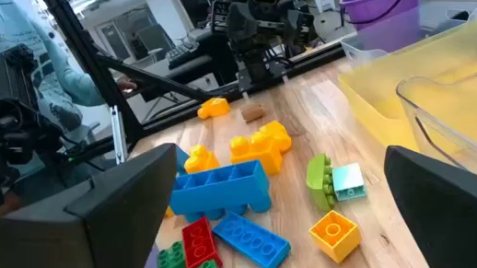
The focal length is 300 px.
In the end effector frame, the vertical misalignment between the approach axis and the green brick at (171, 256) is 8.2 inches down.
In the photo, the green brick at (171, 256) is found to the left of the gripper.
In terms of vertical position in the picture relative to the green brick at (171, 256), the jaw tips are further up.
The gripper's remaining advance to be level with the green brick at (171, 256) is 5.7 inches.
